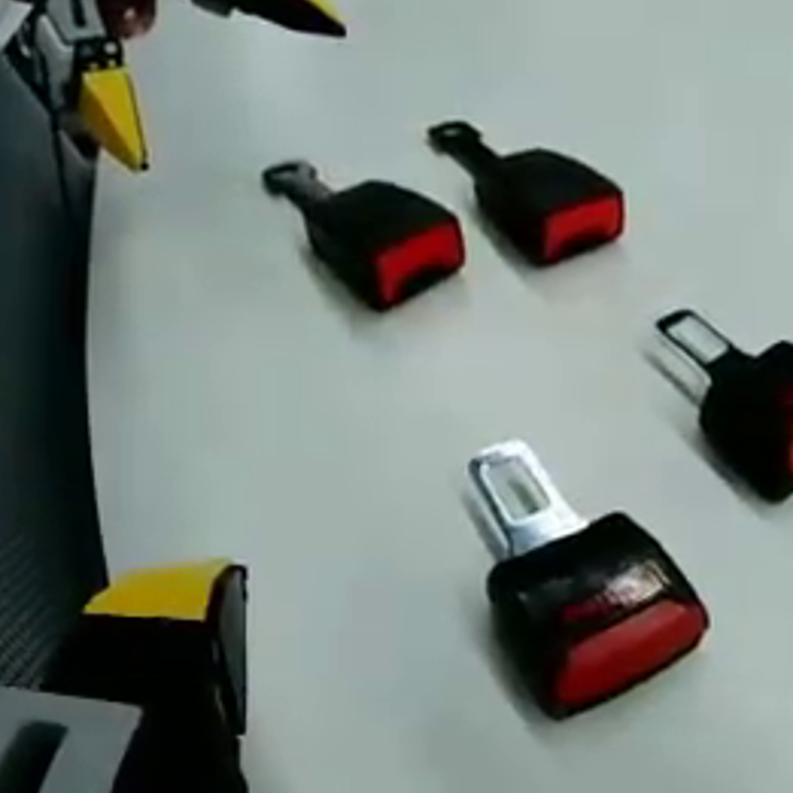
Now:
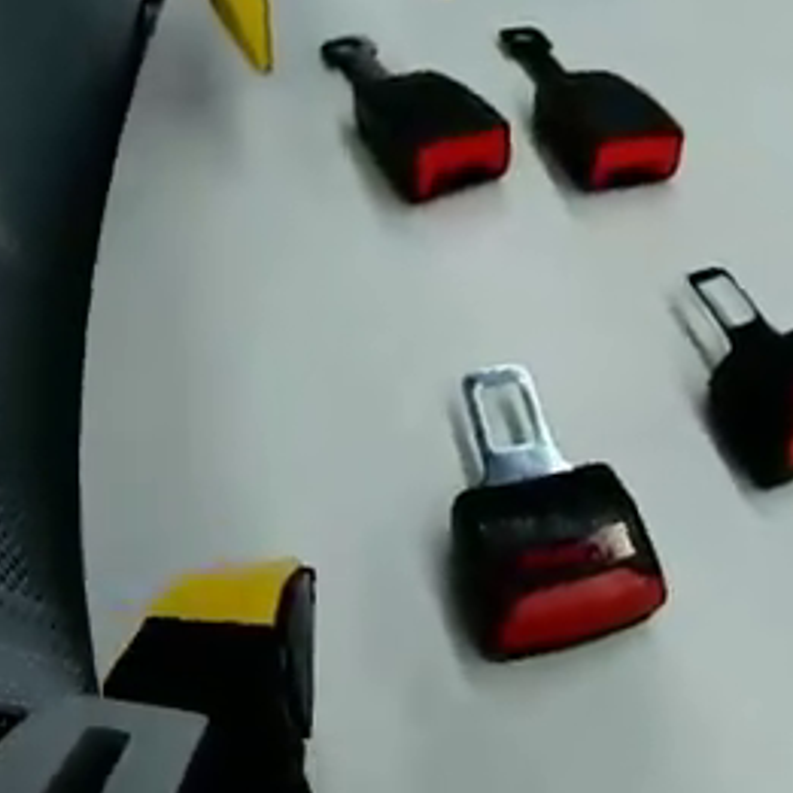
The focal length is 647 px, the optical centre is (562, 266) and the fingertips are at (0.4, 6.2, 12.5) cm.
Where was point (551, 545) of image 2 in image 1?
[588, 598]
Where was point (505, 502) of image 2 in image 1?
[536, 568]
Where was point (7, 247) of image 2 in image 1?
out of view
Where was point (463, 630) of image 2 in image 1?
[524, 696]
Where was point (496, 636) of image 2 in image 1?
[556, 694]
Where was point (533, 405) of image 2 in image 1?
[539, 475]
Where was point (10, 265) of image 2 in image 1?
out of view
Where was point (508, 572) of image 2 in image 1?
[554, 632]
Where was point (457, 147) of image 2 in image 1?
[412, 248]
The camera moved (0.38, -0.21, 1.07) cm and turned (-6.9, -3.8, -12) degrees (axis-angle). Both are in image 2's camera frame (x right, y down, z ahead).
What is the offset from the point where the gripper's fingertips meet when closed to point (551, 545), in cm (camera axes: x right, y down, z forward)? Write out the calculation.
Match in image 1: (588, 598)
Lens distortion: too large to triangulate
Depth ≈ 15.8 cm
Right of the camera ≈ -0.3 cm
Down from the camera ≈ 7.3 cm
Offset = (right, down, depth) - fingertips = (-0.3, 7.3, 15.8) - (0.4, 6.2, 12.5) = (-0.7, 1.1, 3.3) cm
Between the fingers? no
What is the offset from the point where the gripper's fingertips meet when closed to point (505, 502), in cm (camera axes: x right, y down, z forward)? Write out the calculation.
Match in image 1: (536, 568)
Lens distortion: too large to triangulate
Depth ≈ 16.5 cm
Right of the camera ≈ -1.5 cm
Down from the camera ≈ 6.3 cm
Offset = (right, down, depth) - fingertips = (-1.5, 6.3, 16.5) - (0.4, 6.2, 12.5) = (-1.9, 0.1, 4.0) cm
Between the fingers? no
